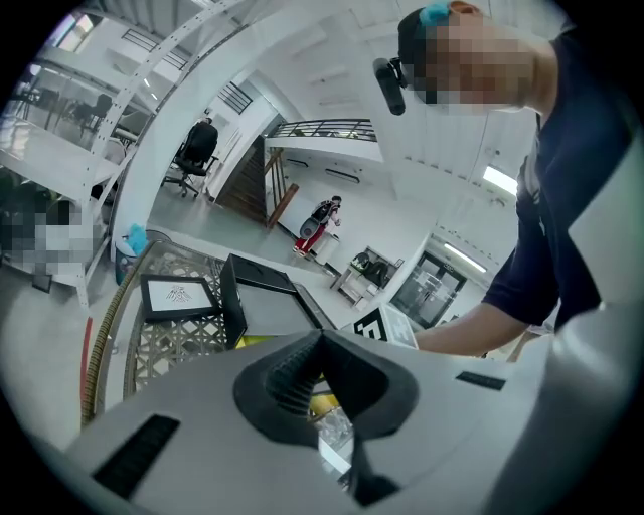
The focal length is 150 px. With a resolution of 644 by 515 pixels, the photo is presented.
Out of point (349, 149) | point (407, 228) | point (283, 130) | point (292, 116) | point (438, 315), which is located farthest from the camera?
point (292, 116)

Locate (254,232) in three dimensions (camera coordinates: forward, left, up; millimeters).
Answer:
(2422, 1123, 379)

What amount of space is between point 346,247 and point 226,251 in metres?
2.790

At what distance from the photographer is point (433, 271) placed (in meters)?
4.577

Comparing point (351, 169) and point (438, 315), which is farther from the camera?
point (438, 315)

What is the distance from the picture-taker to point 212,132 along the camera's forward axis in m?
1.644

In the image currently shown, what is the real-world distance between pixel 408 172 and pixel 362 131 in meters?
1.806

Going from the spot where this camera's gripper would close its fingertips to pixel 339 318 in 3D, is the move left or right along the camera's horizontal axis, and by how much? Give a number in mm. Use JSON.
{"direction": "right", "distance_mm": 288}

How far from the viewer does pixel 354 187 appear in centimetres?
393.7

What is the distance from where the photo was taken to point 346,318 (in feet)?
7.912

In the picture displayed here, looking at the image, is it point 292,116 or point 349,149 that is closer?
point 349,149

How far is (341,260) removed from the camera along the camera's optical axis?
12.036 feet

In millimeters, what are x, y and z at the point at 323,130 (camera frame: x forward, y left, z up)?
(3784, -83, 3750)

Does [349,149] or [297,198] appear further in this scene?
[297,198]

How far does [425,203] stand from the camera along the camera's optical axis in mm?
2906

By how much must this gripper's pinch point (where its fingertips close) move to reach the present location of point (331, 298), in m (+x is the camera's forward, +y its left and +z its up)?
(2.731, -0.199, -0.774)

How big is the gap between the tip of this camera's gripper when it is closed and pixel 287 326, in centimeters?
23.0

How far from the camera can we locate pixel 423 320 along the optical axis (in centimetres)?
436.7

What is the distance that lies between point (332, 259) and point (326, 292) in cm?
105.7

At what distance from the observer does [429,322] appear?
424.5cm

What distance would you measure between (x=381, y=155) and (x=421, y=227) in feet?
5.766

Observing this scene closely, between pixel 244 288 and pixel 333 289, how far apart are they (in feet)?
10.544

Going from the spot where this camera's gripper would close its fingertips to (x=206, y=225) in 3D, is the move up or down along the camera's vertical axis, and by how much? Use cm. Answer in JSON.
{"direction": "up", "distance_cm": 38.4}

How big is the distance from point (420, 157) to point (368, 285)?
2.479 meters

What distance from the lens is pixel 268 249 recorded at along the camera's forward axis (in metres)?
2.124

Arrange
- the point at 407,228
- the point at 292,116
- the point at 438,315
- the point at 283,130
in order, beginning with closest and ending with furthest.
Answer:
the point at 407,228, the point at 438,315, the point at 283,130, the point at 292,116

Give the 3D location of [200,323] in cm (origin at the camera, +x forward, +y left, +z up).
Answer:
(24.4, 24.2, -13.8)
